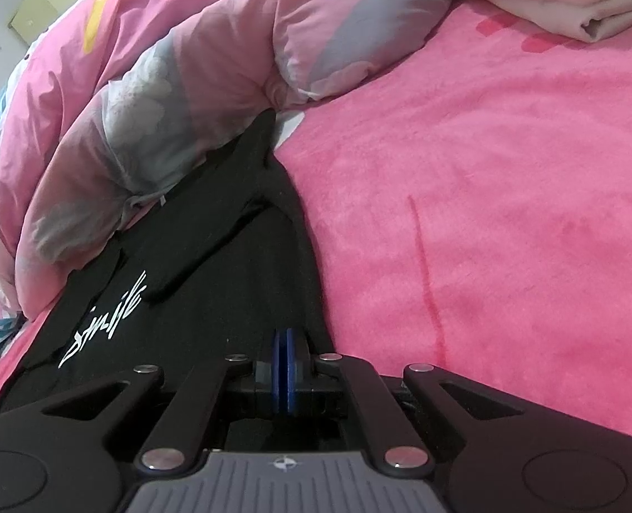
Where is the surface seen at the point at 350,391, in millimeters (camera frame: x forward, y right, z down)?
(85, 7, 28)

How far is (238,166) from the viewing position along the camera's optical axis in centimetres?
37.1

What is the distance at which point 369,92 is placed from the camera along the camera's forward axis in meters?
0.34

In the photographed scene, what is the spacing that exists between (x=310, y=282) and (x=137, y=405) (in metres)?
0.11

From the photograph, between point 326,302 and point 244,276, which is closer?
point 326,302

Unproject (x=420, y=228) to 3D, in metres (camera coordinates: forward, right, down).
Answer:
(0.167, 0.042, -0.011)

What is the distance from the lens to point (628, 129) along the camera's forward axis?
124mm

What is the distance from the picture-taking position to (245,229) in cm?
26.9

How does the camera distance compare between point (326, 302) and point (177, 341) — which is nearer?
point (326, 302)

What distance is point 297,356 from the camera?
107mm

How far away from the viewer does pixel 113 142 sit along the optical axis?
456 mm

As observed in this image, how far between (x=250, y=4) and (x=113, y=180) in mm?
306

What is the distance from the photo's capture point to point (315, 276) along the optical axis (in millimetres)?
178

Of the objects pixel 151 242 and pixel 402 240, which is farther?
pixel 151 242

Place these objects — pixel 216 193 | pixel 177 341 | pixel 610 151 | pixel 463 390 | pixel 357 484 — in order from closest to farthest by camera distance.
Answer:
1. pixel 357 484
2. pixel 463 390
3. pixel 610 151
4. pixel 177 341
5. pixel 216 193

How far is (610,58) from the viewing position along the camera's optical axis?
0.523ft

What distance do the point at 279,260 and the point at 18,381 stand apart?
41.2 cm

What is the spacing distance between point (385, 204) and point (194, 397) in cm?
14.1

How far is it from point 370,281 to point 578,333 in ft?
0.28

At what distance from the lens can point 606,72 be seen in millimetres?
154

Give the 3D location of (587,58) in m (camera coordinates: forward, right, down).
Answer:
(0.173, 0.148, -0.103)

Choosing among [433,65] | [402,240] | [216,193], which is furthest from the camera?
[216,193]

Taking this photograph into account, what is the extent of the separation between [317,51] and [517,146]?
26.0 centimetres
